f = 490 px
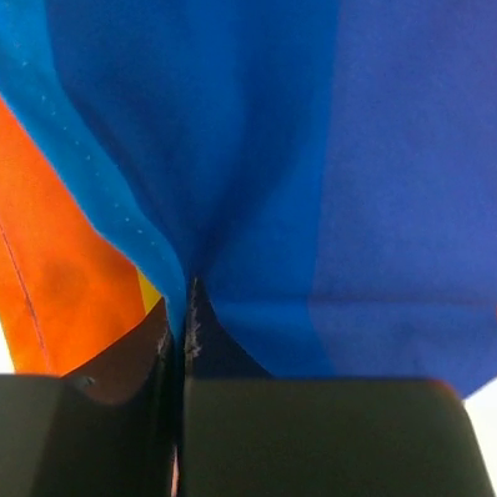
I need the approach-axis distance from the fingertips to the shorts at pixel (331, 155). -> 3.0 centimeters
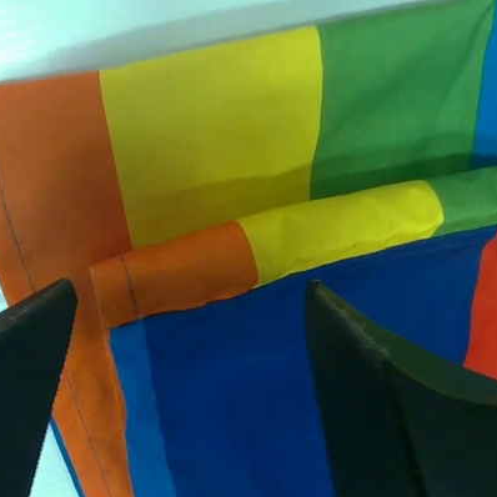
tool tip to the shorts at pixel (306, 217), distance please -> 4.5 centimeters
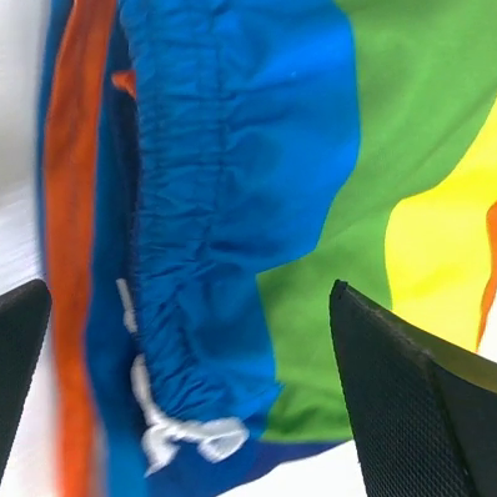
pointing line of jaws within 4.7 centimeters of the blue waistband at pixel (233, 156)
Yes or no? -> Yes
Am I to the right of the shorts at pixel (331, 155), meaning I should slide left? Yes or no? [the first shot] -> No
